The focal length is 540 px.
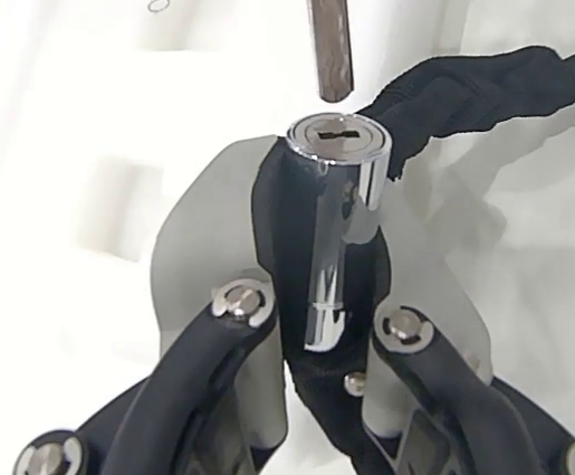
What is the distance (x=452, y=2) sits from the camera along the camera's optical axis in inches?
8.23

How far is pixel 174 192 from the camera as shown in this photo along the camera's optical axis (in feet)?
0.695

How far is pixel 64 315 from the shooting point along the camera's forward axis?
220 mm

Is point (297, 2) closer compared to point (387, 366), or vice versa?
point (387, 366)

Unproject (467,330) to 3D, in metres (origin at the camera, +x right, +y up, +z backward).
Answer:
(0.031, -0.016, -0.092)

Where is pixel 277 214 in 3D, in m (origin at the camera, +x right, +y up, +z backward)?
(-0.002, 0.005, -0.110)

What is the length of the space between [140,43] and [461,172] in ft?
0.506

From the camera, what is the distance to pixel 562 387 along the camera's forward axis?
16.7 cm

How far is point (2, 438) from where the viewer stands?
27.1cm

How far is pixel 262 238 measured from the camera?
100mm

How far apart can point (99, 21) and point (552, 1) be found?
0.203 meters

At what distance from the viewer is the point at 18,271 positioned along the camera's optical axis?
0.784 feet

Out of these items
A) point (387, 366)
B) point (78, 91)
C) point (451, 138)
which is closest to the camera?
point (387, 366)

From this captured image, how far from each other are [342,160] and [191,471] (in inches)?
2.18

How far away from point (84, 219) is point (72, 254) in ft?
0.050

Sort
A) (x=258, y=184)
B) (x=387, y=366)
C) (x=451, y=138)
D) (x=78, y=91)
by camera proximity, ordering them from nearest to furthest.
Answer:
1. (x=387, y=366)
2. (x=258, y=184)
3. (x=451, y=138)
4. (x=78, y=91)

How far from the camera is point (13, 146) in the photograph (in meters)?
0.263

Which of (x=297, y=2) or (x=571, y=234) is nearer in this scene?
(x=571, y=234)

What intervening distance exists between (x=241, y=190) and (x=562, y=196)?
0.126 m

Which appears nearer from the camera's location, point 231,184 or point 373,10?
point 231,184

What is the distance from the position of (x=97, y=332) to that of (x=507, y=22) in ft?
0.651

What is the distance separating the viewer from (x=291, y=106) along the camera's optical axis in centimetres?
19.3

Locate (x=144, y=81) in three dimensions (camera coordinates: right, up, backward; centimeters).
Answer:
(-6.3, 6.8, -23.4)
